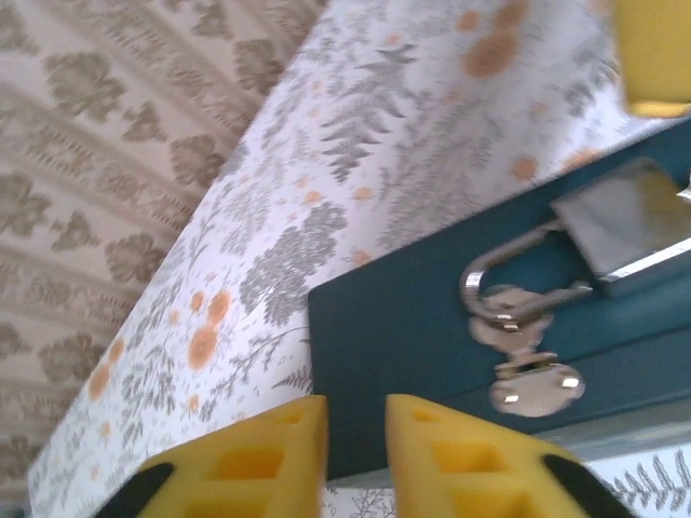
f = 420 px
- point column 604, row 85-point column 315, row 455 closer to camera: point column 315, row 455
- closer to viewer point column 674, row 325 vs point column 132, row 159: point column 674, row 325
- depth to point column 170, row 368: 43 centimeters
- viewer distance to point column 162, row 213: 51 centimeters
